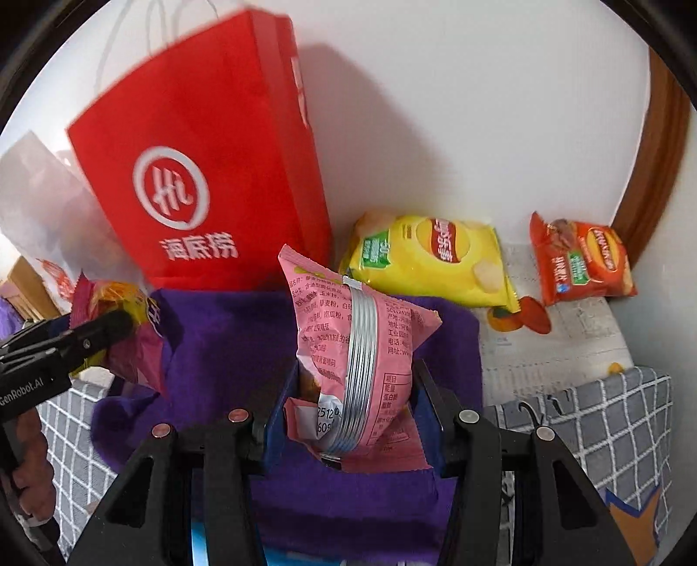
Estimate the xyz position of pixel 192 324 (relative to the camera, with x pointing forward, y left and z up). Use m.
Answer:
(0.259, 0.179, -0.031)

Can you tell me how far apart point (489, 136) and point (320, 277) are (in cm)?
26.4

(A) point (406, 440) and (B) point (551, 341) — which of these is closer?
(A) point (406, 440)

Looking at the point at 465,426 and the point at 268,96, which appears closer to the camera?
the point at 465,426

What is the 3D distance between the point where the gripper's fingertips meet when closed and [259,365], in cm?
13.5

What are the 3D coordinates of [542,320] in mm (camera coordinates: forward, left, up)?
(243, -208, -27)

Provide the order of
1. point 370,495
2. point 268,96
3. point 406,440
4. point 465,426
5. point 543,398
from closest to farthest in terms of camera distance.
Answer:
point 465,426 → point 406,440 → point 268,96 → point 370,495 → point 543,398

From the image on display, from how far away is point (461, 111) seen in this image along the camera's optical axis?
212 millimetres

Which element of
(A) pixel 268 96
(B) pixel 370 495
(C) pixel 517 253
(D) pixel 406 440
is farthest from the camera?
(C) pixel 517 253

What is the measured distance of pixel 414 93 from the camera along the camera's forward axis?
0.20 metres

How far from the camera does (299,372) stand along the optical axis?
0.10m

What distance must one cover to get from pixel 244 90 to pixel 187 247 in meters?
0.16

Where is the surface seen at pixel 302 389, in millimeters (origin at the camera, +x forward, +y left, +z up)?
(104, 21, -38)

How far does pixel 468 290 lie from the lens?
0.790 feet

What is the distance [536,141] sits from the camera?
0.22 metres

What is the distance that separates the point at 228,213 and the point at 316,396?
0.541 ft

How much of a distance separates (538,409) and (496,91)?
0.31 m

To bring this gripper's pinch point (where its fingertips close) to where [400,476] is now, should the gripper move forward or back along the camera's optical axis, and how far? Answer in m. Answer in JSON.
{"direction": "forward", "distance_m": 0.027}

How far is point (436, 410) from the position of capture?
0.250 ft

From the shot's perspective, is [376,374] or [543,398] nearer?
[376,374]

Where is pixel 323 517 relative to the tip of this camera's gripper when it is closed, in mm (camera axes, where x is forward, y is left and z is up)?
(13, 23, -121)

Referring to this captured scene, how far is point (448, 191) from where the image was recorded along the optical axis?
28.5cm

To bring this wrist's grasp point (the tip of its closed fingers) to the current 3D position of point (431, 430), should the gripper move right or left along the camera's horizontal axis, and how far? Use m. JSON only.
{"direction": "right", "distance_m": 0.023}

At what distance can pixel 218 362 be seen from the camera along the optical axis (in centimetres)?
23.2

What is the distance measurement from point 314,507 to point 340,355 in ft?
0.49

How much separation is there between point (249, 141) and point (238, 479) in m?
0.18

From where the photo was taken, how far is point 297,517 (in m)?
0.14
